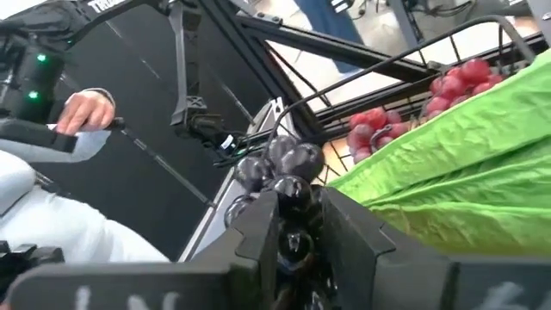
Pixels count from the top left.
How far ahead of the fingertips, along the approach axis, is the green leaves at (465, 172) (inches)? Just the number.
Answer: 0.8
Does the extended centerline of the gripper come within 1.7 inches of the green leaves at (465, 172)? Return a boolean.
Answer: false
